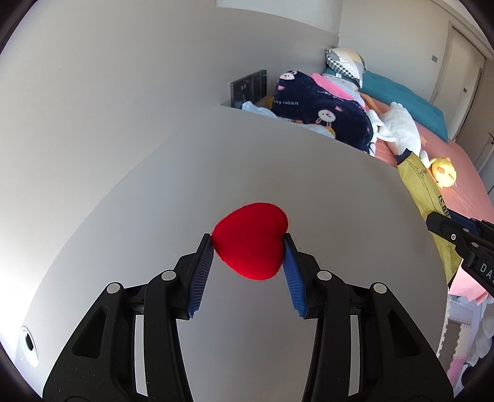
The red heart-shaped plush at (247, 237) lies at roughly 103 mm from the camera.
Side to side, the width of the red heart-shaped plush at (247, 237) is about 41 mm.
